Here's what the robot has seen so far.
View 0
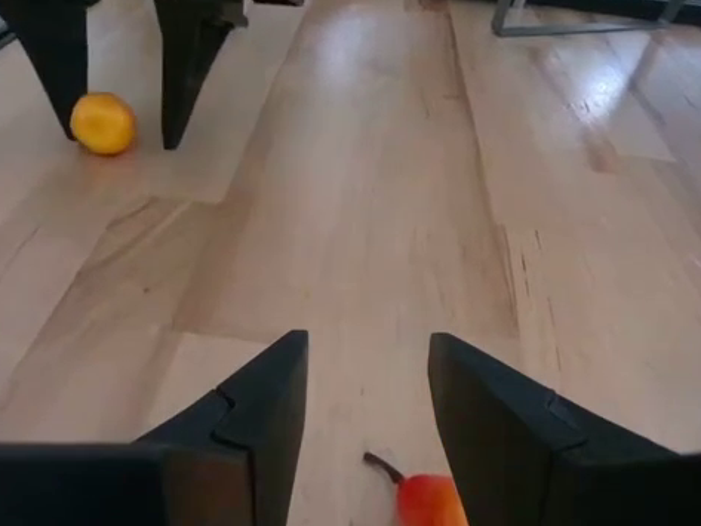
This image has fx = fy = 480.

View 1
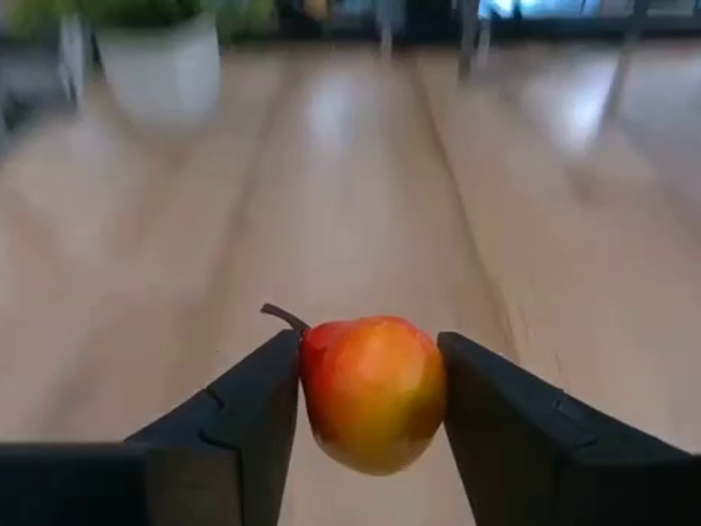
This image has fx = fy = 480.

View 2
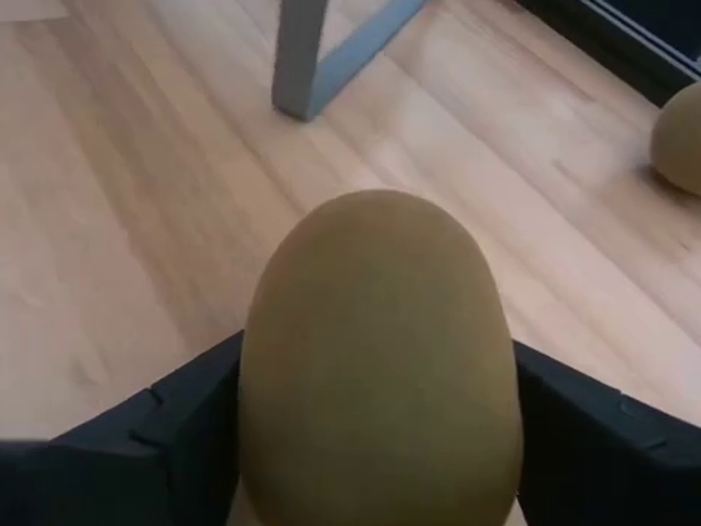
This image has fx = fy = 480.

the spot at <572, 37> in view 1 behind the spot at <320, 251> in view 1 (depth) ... 11 in
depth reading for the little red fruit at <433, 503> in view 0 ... 5 in
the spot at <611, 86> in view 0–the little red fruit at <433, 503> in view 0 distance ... 15 in
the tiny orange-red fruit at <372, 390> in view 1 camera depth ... 3 in
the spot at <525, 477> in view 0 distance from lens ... 3 in
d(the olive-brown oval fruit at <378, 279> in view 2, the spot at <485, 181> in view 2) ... 5 in
